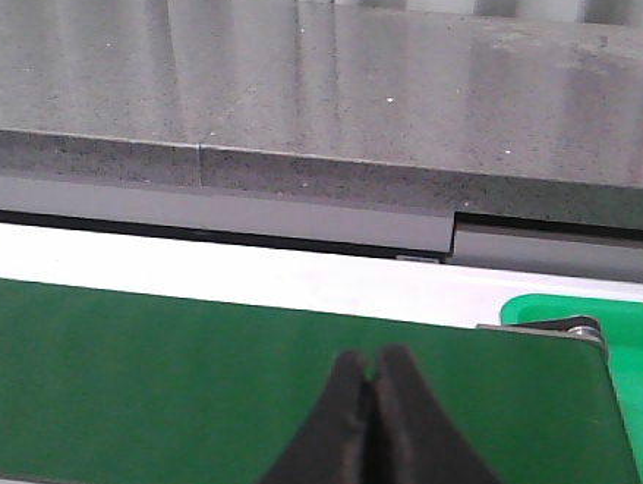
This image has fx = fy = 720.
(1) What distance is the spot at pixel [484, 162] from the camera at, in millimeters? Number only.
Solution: 608
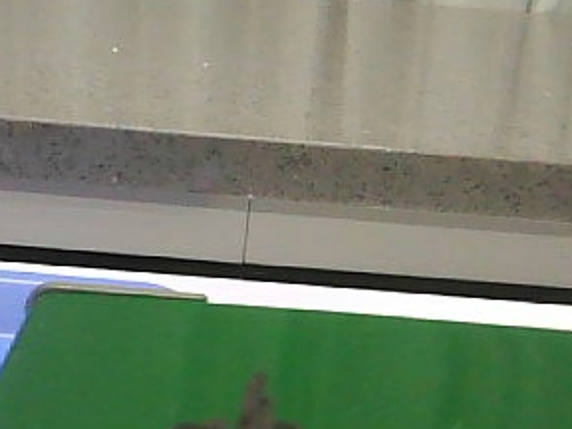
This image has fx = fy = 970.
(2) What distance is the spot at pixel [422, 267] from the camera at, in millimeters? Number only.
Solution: 636
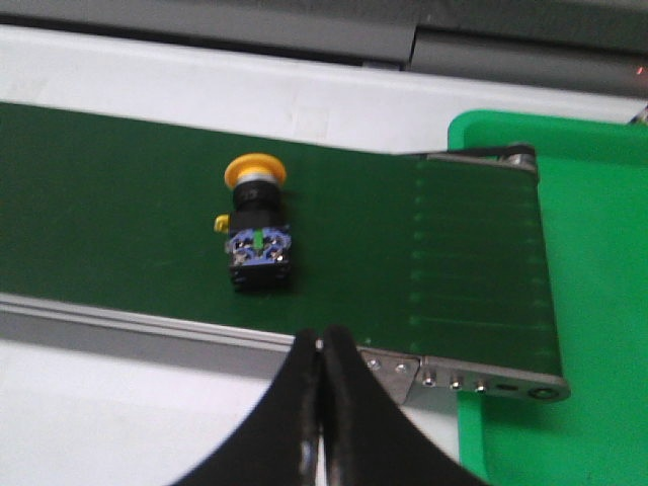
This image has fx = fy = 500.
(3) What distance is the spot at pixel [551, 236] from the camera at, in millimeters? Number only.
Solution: 406
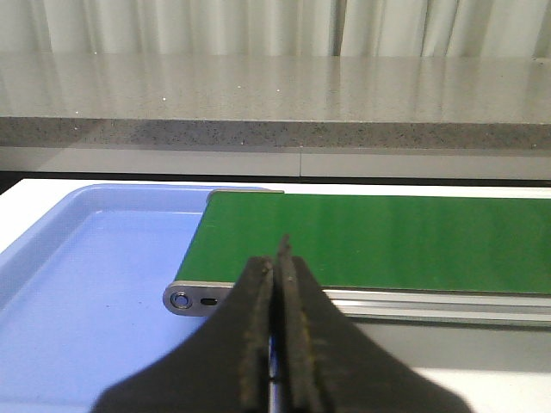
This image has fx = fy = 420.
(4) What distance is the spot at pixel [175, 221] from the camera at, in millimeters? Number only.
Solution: 514
